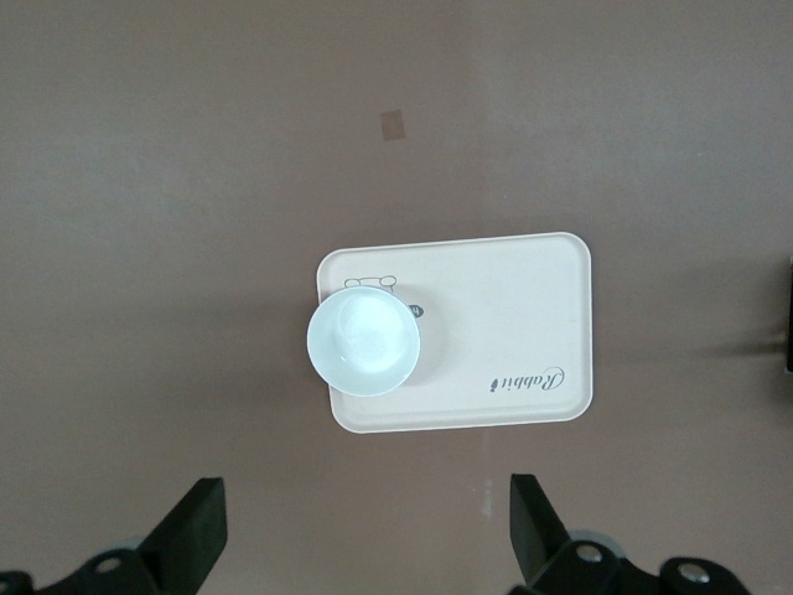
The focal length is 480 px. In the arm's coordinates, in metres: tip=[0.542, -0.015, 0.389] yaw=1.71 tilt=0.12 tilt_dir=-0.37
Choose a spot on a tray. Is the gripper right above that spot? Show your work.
Tray: at (521, 310)
Going straight down, the gripper lands at: (411, 290)
Gap right in the image ≈ 0.124 m
Gap up in the image ≈ -0.024 m
Image right, in the arm's axes = (cos(yaw), sin(yaw)) = (cos(1.71), sin(1.71)) = (-0.139, 0.990)
Image up, in the arm's axes = (-sin(yaw), cos(yaw)) = (-0.990, -0.139)
Move = gap right × image right + gap up × image up = 0.124 × (-0.139, 0.990) + (-0.024) × (-0.990, -0.139) = (0.007, 0.126) m
New position = tip + move = (0.542, -0.015) + (0.007, 0.126) = (0.549, 0.111) m
Length of the move = √(0.007² + 0.126²) = 0.126 m
Lined up (within 0.02 m)? 0.126 ≥ 0.02, so no
